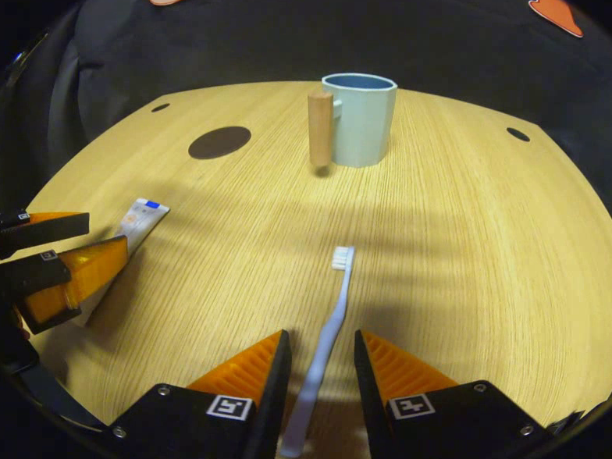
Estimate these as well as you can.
the spot at pixel (297,388) depth (from camera): 131mm
depth reading for the spot at pixel (208,104): 464mm
distance between the spot at pixel (198,332) and the spot at pixel (457,108): 600mm
the spot at pixel (297,400) observed depth: 122mm
the spot at pixel (457,108) depth (from camera): 399mm
